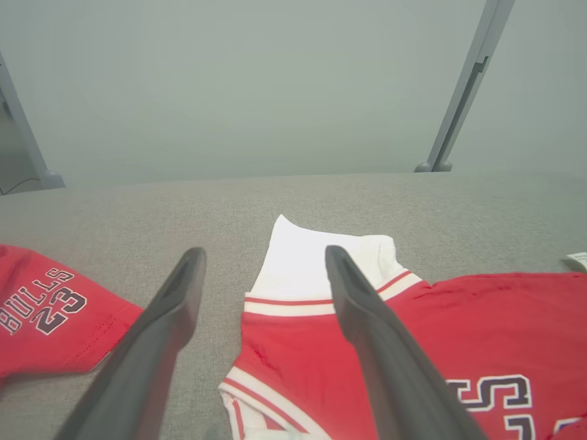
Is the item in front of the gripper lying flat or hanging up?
It's lying spread out on the surface.
camera to the spot at 467,354 longer than camera to the spot at 112,49? Answer yes or no.
no
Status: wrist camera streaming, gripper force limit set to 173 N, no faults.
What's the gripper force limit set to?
173 N
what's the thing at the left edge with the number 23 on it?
It's part of a red garment, which looks like a sports jersey.
Is it more than 26 cm from the camera to the spot at 118,99? Answer yes or no.
yes
Do you think the spot at 297,164 or the spot at 216,305 is closer to the camera?
the spot at 216,305
Who is nearer to the camera, the garment seen at 491,330 or the pale wall panel seen at 247,80?
the garment
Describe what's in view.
Two blurry gripper fingers reach over a grey surface with red and white sports-style clothing laid on it, and a pale panel stands behind.
